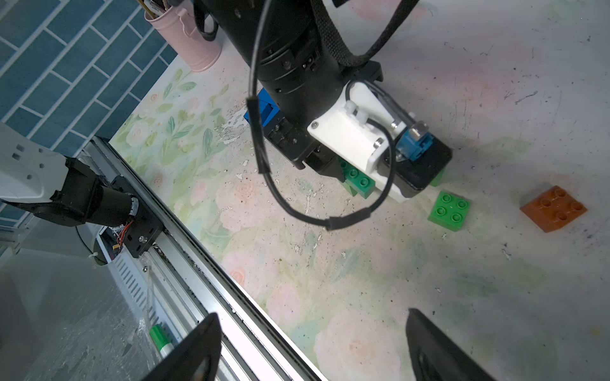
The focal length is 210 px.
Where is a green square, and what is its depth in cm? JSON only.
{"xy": [449, 211], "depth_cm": 24.2}
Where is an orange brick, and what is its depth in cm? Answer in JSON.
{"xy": [553, 208], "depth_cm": 21.2}
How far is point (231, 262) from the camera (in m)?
0.329
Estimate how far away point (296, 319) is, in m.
0.274
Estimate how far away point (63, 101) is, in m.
0.500
